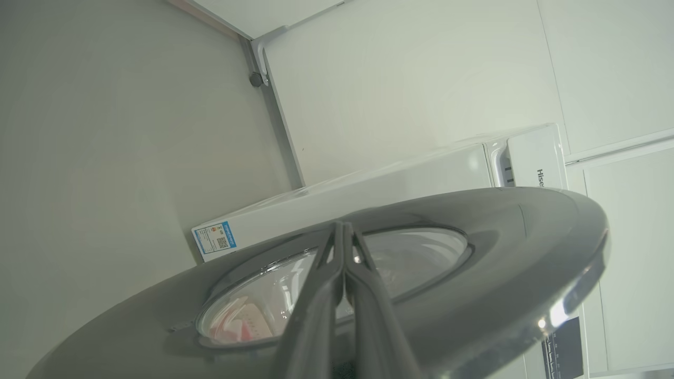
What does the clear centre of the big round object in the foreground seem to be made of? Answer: glass or clear plastic
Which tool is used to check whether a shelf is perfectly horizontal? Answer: a spirit level
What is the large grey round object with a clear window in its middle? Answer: It is the open door of a washing machine.
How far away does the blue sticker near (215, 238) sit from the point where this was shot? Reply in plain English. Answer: Its depth is about 0.561 m.
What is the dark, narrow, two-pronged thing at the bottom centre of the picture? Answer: a gripper's fingers
